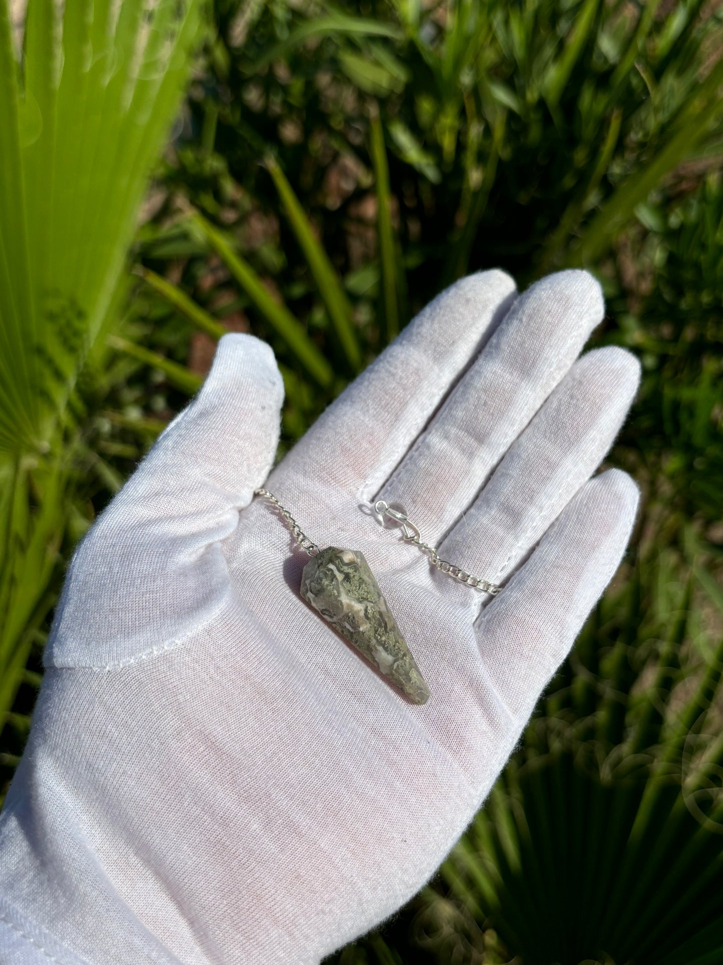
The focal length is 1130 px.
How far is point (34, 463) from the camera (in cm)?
31.2
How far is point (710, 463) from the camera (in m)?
0.321
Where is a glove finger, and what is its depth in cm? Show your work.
Pixel: (172, 519)
Edge pixels: (89, 664), (271, 351)
Apparent size = sqrt((271 - 89)**2 + (664 - 351)**2) = 362 px
Real size ~ 8.5 cm
Distance from the camera = focal length * real size / apparent size = 1130 * 8.5 / 362 = 26.5 cm
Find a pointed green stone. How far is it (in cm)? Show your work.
Pixel: (360, 616)
Edge pixels: (316, 556), (424, 700)
Apparent size = sqrt((424 - 316)**2 + (700 - 556)**2) = 180 px
Real size ~ 4.2 cm
Distance from the camera = focal length * real size / apparent size = 1130 * 4.2 / 180 = 26.4 cm
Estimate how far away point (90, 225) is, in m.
0.302
